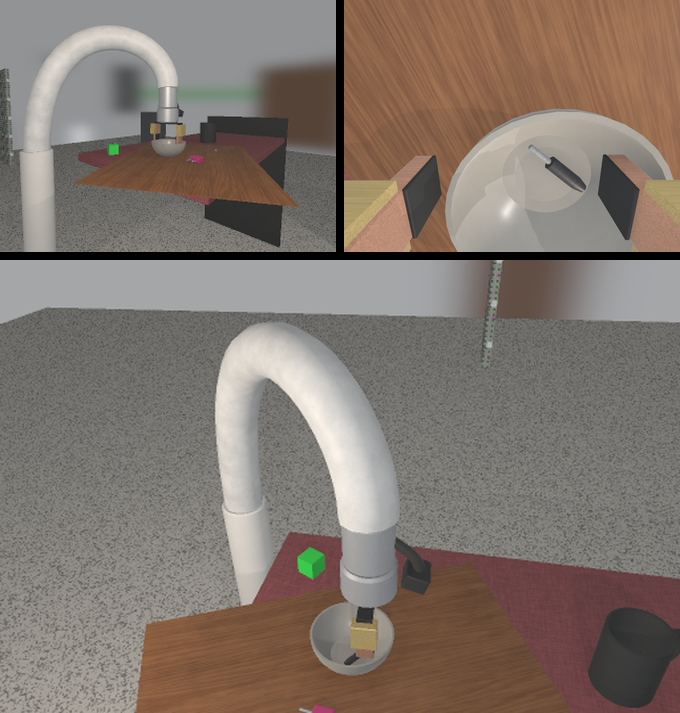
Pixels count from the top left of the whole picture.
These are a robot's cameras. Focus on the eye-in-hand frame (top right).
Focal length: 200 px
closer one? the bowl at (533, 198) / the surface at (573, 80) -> The surface at (573, 80) is the nearer one.
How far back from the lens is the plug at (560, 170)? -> Around 13.1 cm.
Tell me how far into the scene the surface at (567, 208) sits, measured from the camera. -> Depth: 15.1 cm.
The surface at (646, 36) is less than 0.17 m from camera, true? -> yes
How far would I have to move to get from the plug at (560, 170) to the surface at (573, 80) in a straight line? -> Around 5.9 cm.
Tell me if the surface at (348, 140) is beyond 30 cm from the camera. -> no
